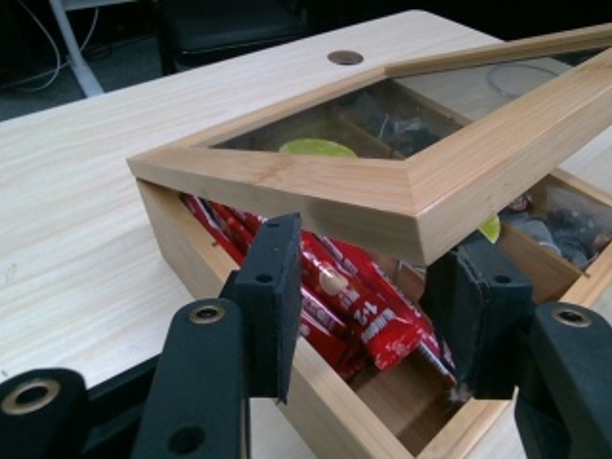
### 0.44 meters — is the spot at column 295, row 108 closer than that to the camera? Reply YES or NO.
YES

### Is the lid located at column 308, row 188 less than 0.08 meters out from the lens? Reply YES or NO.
NO

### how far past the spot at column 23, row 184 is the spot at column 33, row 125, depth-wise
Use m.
0.066

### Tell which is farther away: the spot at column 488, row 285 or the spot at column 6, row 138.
spot at column 6, row 138

